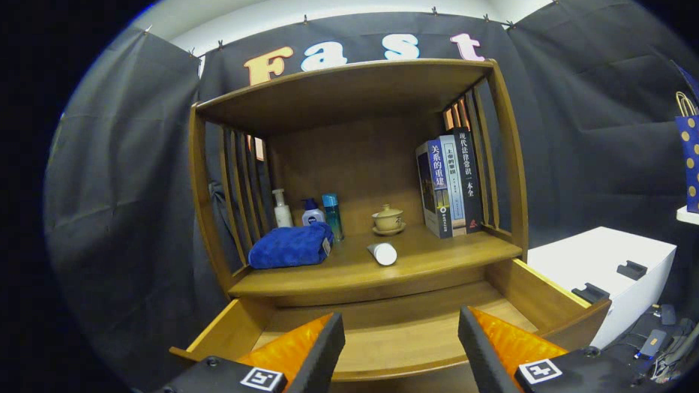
A string stretched from the white pump bottle at (280, 208) to the folded blue towel at (290, 247) would measure 216 millimeters.
For the slim teal bottle at (333, 216) versus the wooden drawer at (400, 343), closer to the camera is the wooden drawer.
Seen from the camera, the small white cylinder-shaped tube at (383, 254) lies at a depth of 411 millimeters.
From where the picture was taken, the white pump bottle at (280, 208) is about 671 millimeters away.
Of the two, the folded blue towel at (290, 247) and pixel (528, 166), the farther is pixel (528, 166).
The estimated depth of pixel (413, 155) from the camera is 703 millimeters.
